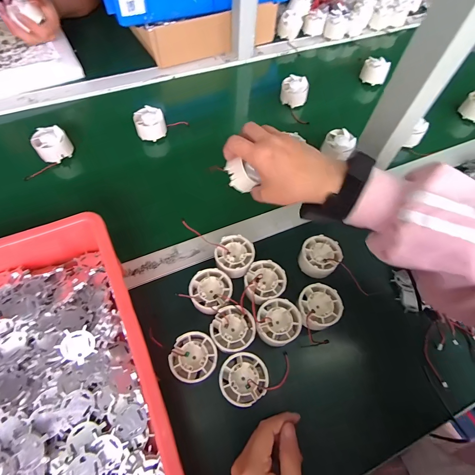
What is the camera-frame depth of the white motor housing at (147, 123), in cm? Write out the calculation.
Edge pixels: (148, 105), (148, 141)
Physical size across the line of sight ~ 6.6 cm
Size in the image = 141 - 105 = 36 px
Focal length ~ 290 px
Depth = focal length * physical size / size in the image = 290 * 6.6 / 36 = 53.2 cm
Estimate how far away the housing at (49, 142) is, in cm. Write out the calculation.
Edge pixels: (38, 127), (60, 163)
Physical size across the line of sight ~ 7.1 cm
Size in the image = sqrt((60 - 38)**2 + (163 - 127)**2) = 42 px
Depth = focal length * physical size / size in the image = 290 * 7.1 / 42 = 49.0 cm
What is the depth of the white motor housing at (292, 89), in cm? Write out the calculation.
Edge pixels: (292, 74), (292, 109)
Physical size across the line of sight ~ 7.1 cm
Size in the image = 109 - 74 = 35 px
Depth = focal length * physical size / size in the image = 290 * 7.1 / 35 = 58.8 cm
